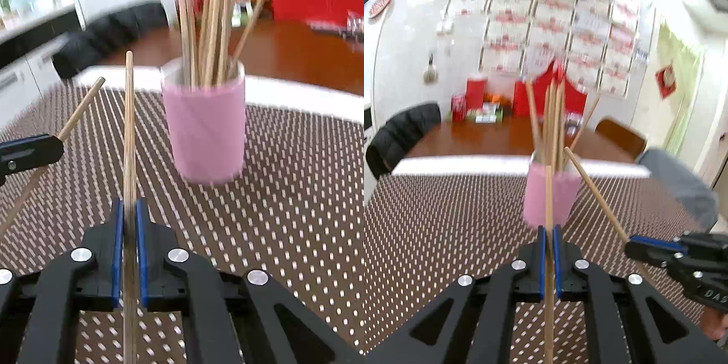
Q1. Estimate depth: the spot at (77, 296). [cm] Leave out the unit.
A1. 6.6

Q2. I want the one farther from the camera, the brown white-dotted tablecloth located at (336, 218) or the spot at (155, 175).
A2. spot at (155, 175)

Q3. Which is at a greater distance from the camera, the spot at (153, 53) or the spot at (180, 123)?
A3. spot at (153, 53)

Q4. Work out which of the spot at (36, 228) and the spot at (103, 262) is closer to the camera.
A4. spot at (103, 262)

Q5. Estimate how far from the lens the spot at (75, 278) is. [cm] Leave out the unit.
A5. 7.0

